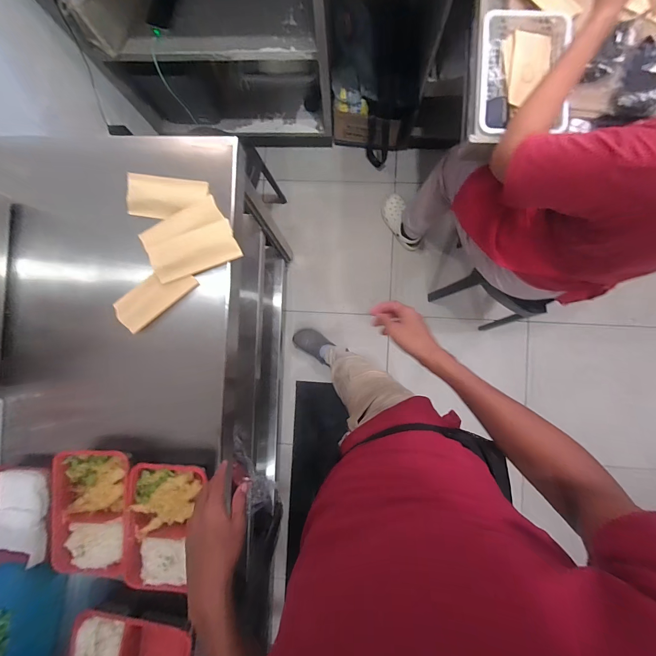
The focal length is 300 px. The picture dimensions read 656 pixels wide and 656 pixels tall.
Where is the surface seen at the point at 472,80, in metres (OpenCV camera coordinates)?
(0.303, -0.518, 0.631)

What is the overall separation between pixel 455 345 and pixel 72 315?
1.273m

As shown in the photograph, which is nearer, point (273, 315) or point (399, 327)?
point (399, 327)

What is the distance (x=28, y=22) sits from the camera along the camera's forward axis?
0.786 metres

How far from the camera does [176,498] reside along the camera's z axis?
53.8cm

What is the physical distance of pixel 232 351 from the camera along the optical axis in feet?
2.020

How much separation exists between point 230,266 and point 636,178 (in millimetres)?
632

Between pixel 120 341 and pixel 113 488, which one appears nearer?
pixel 113 488

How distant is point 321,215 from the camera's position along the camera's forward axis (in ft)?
4.529

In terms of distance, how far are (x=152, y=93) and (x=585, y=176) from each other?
1452 mm

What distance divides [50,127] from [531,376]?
188.2 centimetres

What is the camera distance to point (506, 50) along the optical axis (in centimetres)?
62.4

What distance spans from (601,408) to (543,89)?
1256 mm

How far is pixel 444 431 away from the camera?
403mm

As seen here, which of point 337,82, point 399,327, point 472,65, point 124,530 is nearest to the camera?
point 399,327

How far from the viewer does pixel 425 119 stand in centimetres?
123.3

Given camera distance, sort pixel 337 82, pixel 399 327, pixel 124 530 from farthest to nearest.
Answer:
pixel 337 82 → pixel 124 530 → pixel 399 327

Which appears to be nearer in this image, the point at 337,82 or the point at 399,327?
the point at 399,327

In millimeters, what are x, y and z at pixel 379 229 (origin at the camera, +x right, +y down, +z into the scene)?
(229, -439, 1346)

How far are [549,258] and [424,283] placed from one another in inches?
28.17

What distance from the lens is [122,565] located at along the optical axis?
0.538 m

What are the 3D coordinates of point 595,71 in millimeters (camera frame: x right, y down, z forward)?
(520, -498, 585)

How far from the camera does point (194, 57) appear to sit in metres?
0.945
